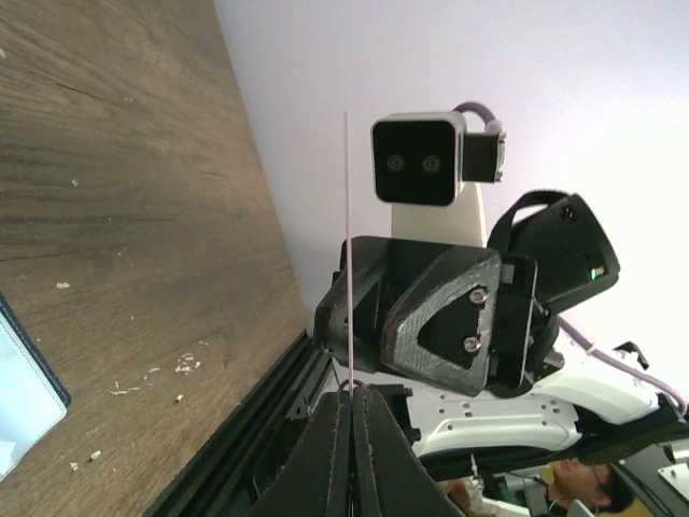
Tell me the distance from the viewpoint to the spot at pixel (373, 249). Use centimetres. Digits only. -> 20.1
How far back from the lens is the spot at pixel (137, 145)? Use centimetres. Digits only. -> 37.8
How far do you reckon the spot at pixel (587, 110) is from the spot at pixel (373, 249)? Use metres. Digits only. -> 0.662
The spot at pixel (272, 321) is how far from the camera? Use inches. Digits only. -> 22.8
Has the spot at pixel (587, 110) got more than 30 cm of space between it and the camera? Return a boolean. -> True
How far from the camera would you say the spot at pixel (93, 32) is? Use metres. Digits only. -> 0.360
